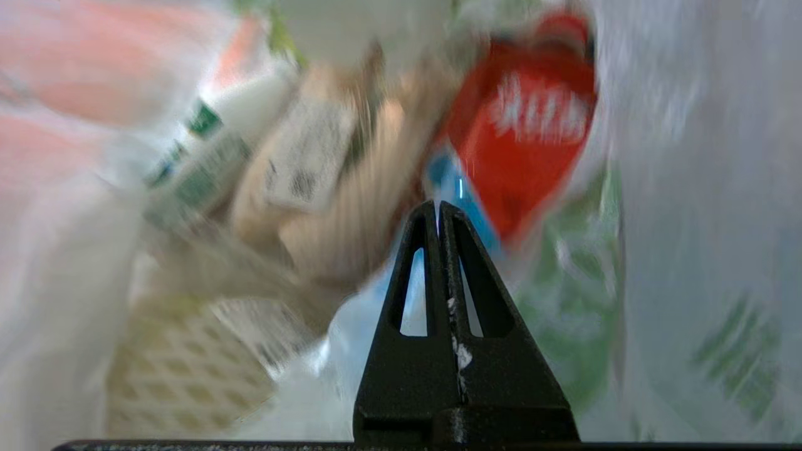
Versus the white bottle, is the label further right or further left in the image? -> right
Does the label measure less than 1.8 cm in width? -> no
